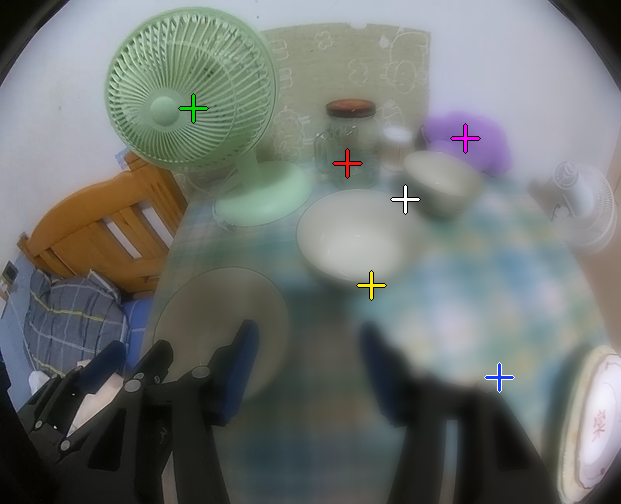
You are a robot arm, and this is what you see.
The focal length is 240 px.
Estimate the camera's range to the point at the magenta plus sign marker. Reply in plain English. Roughly 13.3 inches.
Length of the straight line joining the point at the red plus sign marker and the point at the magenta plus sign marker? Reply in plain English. Close to 10.3 inches.
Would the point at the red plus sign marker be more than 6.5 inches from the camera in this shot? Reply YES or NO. YES.
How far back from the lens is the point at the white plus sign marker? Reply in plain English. It's about 13.8 inches away.
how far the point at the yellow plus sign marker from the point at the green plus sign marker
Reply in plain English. Looks like 9.2 inches.
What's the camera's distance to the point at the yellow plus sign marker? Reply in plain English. Estimated at 7.7 inches.
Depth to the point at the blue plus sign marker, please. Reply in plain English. The camera is 6.7 inches from the point at the blue plus sign marker.
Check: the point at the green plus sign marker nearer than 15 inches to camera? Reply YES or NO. YES.
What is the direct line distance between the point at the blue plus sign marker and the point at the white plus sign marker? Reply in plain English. It comes to 11.4 inches.
